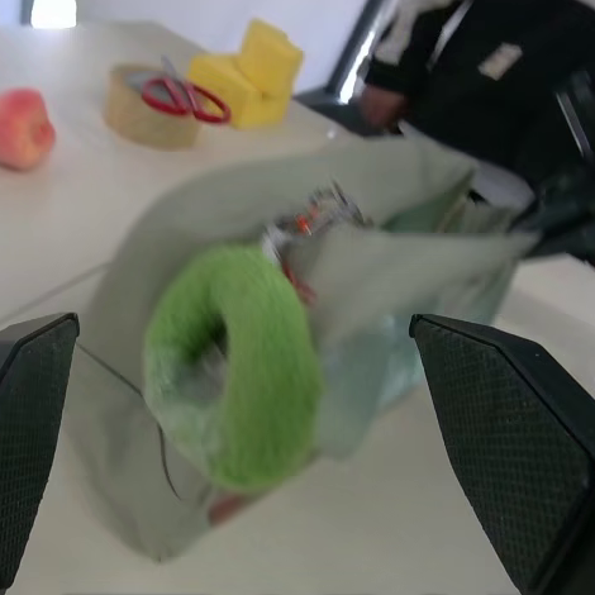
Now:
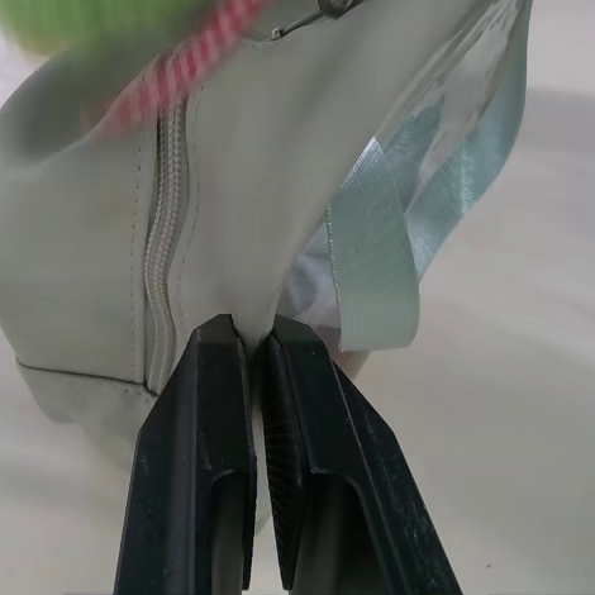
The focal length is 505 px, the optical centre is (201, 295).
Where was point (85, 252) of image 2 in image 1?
hidden
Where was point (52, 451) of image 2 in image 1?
hidden
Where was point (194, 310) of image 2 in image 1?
hidden
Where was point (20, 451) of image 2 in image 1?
hidden
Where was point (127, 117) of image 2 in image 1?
[264, 229]
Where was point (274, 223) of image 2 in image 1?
[338, 325]
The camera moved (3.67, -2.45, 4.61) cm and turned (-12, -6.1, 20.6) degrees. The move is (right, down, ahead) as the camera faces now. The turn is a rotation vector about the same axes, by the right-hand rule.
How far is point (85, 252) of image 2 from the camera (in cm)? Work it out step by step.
Match in image 1: hidden, so can't triangulate
Depth ≈ 11.8 cm
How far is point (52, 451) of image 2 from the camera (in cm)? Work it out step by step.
Match in image 1: hidden, so can't triangulate
Depth ≈ 20.7 cm
